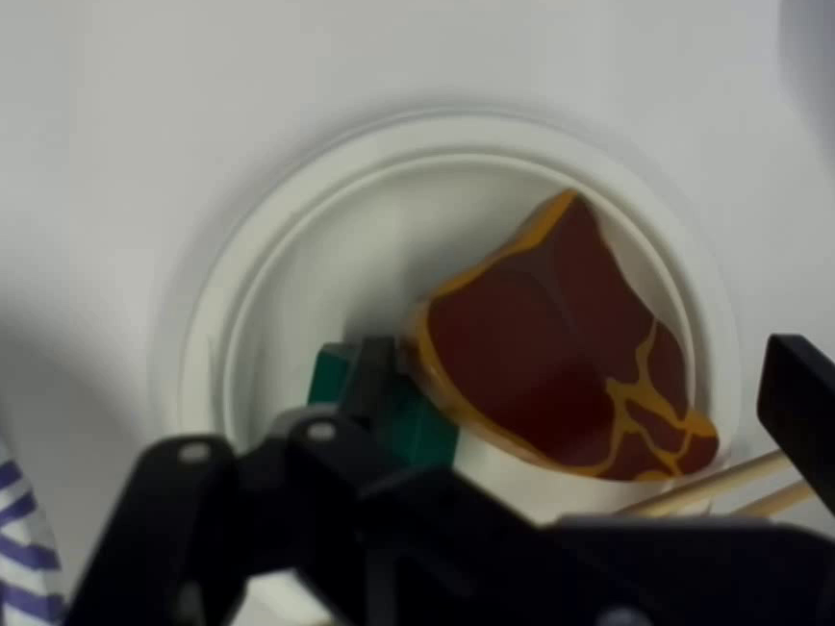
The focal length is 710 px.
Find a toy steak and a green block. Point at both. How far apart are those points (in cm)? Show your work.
Toy steak: at (544, 346), depth ≈ 18.1 cm
Green block: at (425, 430), depth ≈ 18.3 cm
Gap across the image ≈ 3.7 cm
Depth gap = 18.3 - 18.1 = 0.2 cm
Distance = √(gap across the image² + depth gap²) = √(3.7² + 0.2²) = 3.7 cm
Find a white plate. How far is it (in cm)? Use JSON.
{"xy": [232, 280], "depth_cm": 18.8}
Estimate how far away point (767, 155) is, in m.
0.217
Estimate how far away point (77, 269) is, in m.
0.193
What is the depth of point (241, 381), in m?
0.194
